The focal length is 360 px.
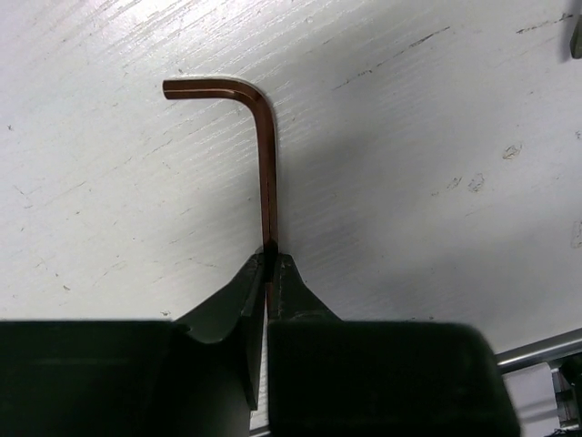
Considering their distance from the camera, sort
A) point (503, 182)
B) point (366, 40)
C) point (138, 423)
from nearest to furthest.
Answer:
1. point (138, 423)
2. point (366, 40)
3. point (503, 182)

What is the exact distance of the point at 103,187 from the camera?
129 mm

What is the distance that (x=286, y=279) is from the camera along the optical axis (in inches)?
4.39

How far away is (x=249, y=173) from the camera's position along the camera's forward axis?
0.415ft

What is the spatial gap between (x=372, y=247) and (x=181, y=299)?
8.5 cm

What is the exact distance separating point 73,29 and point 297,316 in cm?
10.4

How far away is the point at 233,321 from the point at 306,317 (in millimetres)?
16

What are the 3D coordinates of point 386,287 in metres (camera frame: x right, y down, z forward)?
(0.044, 0.028, 0.153)

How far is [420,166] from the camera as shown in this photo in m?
0.12

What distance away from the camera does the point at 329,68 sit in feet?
0.36

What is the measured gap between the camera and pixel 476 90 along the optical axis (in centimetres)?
11.2

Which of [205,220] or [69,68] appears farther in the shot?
[205,220]

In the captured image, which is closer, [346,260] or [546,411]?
[346,260]

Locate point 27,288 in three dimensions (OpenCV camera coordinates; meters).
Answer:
(-0.112, 0.029, 0.154)

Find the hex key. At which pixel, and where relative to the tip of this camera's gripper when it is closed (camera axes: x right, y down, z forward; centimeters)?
(266, 164), offset (-0.1, -3.7, -2.5)

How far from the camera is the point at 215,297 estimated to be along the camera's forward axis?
0.10 m

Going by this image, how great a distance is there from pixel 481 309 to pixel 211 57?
15.2 centimetres

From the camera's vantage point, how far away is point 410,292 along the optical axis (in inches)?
6.09
